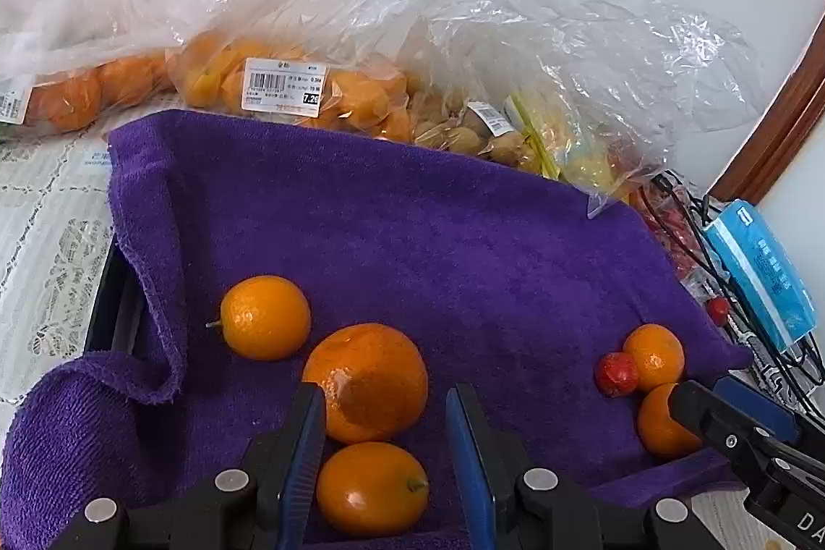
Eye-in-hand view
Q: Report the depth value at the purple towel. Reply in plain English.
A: The distance from the camera to the purple towel comes out to 25.5 centimeters.
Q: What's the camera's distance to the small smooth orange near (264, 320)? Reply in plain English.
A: The small smooth orange near (264, 320) has a depth from the camera of 14.8 centimeters.
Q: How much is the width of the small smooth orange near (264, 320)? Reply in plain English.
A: From the image, the width of the small smooth orange near (264, 320) is estimated at 3.3 centimeters.
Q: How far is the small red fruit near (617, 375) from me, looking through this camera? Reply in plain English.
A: The small red fruit near (617, 375) lies at roughly 20.3 centimeters from the camera.
